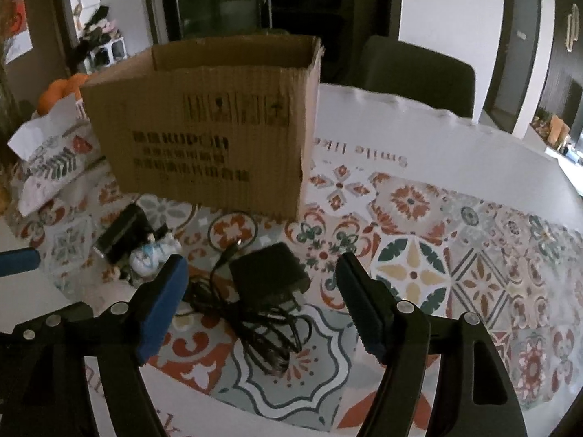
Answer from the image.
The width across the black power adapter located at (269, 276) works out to 0.051 m.
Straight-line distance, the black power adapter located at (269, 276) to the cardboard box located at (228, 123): 0.119 m.
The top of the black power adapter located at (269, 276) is 0.029 m above the tabletop.
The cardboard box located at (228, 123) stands 0.150 m high.
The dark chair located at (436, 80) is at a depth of 0.530 m.
